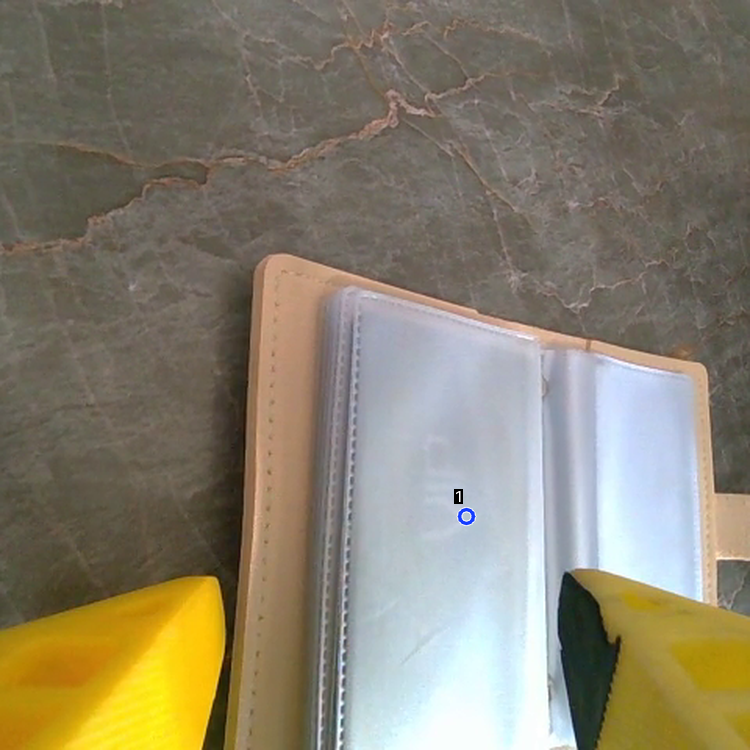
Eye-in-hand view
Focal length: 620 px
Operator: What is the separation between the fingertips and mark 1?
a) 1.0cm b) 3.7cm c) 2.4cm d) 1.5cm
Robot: b
